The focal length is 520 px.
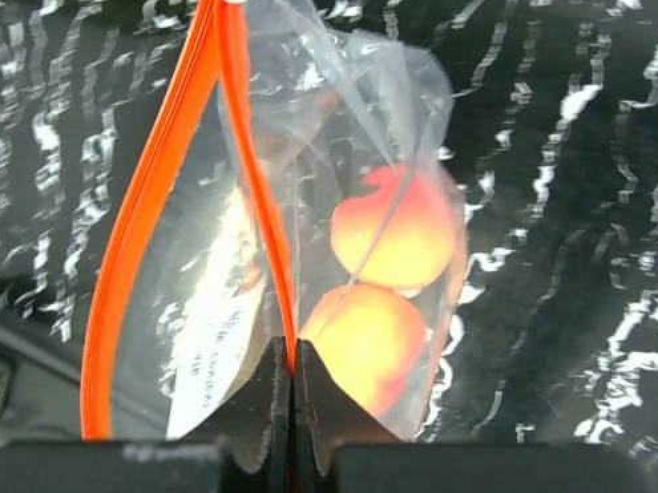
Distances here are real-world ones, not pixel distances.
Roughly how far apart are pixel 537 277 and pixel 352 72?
0.667ft

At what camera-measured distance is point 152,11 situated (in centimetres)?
42.7

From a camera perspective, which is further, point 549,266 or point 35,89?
point 35,89

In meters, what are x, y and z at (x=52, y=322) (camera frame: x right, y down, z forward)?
(-0.267, 0.073, 0.482)

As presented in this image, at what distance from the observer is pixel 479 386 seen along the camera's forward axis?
1.365ft

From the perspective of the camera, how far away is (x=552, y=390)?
0.41 meters

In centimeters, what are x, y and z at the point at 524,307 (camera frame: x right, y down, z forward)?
(14.8, 4.7, 40.3)

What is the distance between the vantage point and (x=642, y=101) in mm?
373

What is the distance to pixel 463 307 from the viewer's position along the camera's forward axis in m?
0.41

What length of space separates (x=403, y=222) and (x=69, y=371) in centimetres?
35.3

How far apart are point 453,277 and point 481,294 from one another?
0.03 metres

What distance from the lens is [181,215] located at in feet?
1.46

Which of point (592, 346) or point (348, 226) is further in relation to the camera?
point (592, 346)

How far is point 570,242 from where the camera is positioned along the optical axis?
392 mm

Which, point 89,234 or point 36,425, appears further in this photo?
point 36,425

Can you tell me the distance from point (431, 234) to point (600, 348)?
156 millimetres

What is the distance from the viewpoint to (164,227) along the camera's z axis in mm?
449
